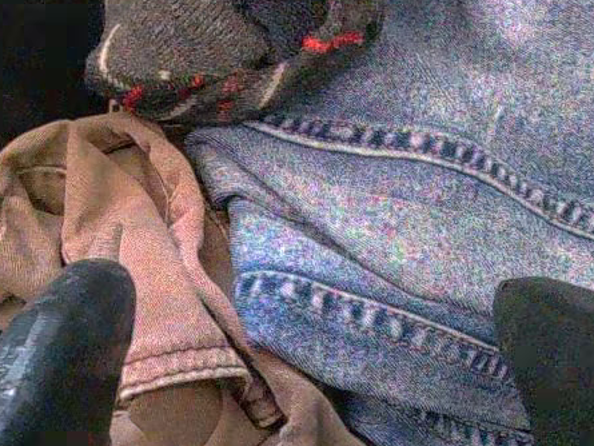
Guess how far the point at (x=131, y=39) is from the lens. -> Around 15.2 cm.
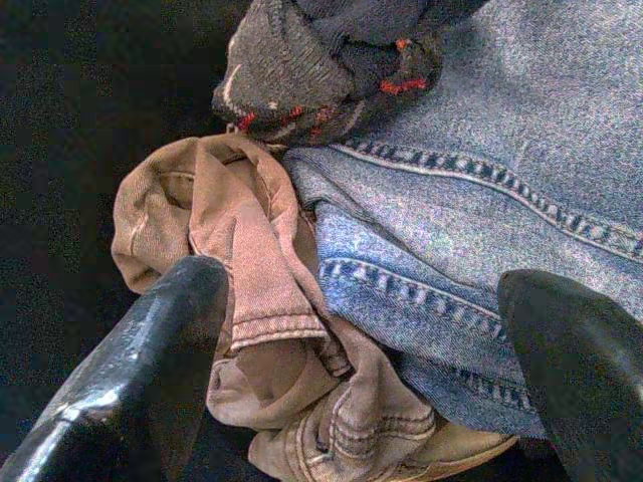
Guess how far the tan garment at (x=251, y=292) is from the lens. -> Around 13.8 cm.
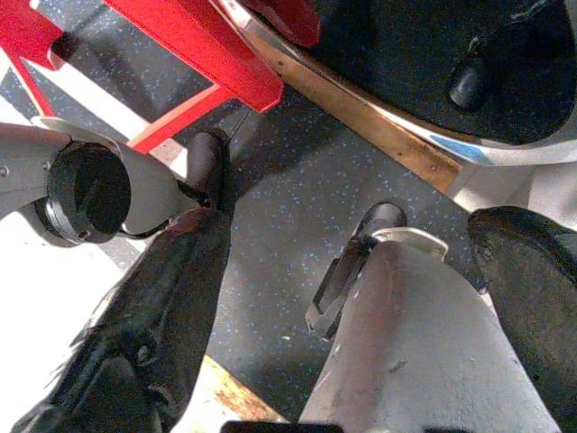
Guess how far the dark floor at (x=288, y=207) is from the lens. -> Around 60.9 cm.
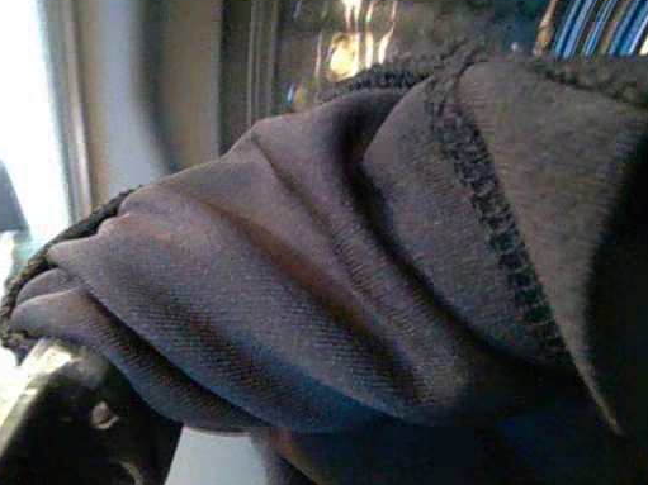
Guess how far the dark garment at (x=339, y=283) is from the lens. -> Around 5.8 cm.
